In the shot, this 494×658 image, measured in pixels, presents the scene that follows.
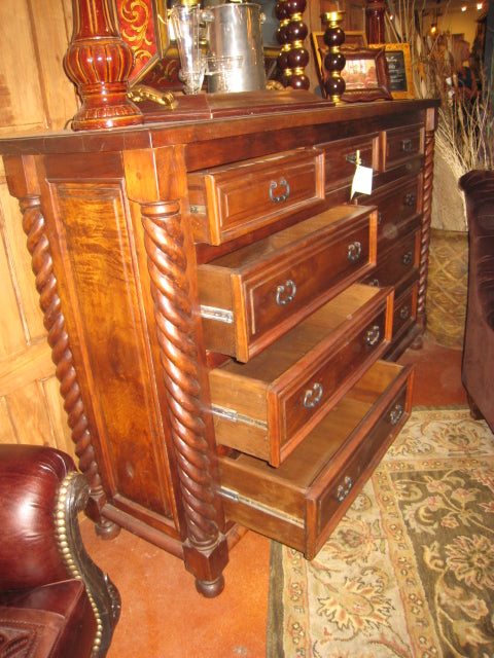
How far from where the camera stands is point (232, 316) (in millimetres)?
1144

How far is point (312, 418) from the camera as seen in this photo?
1.35 meters

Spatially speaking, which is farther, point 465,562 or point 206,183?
point 465,562

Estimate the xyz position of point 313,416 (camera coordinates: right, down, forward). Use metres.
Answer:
(0.18, 0.23, 1.35)

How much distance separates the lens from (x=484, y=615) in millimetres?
1348

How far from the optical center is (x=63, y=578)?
3.43 ft

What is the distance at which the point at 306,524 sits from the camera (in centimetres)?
129

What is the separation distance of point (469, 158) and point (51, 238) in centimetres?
223

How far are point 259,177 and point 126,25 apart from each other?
68 cm

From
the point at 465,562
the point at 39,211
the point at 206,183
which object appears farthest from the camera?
the point at 465,562

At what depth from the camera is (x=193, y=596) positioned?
4.79 feet

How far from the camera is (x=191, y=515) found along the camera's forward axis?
4.42 ft

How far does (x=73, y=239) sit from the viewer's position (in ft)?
4.09

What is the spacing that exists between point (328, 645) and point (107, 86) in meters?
1.45

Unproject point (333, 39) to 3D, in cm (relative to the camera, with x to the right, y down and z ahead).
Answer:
(34, -112, 196)

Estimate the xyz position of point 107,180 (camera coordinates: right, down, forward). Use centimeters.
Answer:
(-30, -32, 110)

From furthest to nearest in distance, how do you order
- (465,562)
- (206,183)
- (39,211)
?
(465,562) > (39,211) > (206,183)

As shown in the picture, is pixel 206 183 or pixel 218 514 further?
pixel 218 514

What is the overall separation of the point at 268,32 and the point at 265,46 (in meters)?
0.11

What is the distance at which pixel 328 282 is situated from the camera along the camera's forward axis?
1470 millimetres

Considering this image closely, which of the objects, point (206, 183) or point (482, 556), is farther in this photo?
point (482, 556)

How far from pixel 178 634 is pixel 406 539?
74 centimetres

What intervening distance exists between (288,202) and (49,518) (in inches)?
36.8
